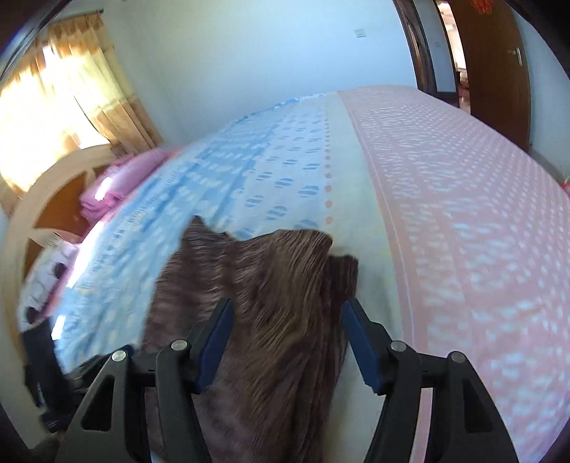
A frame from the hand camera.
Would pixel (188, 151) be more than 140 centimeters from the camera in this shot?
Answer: Nope
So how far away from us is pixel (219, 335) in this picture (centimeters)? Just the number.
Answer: 8.5
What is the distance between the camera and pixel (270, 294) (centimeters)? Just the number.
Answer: 17.0
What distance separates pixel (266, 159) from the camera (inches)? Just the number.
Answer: 17.5
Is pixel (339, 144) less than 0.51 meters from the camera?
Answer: Yep
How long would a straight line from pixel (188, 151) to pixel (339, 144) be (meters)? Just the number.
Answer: 0.890
